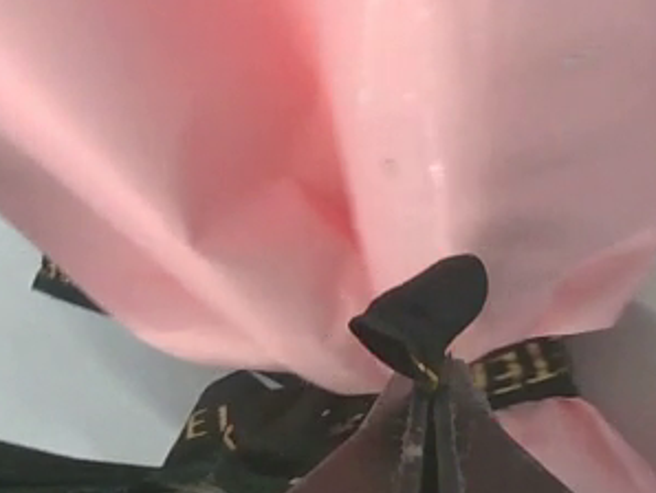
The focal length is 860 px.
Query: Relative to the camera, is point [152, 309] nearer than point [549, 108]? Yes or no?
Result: no
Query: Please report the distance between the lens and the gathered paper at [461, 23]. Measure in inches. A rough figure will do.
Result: 5 inches
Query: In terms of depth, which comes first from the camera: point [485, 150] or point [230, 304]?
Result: point [485, 150]
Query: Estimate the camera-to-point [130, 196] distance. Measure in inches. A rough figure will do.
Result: 6 inches
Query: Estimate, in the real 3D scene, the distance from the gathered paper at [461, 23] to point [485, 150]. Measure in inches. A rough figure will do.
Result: 1 inch
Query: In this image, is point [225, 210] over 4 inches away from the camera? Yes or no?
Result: yes
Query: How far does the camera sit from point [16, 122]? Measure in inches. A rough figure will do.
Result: 6 inches
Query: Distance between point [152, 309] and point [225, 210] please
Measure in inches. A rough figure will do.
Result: 2 inches
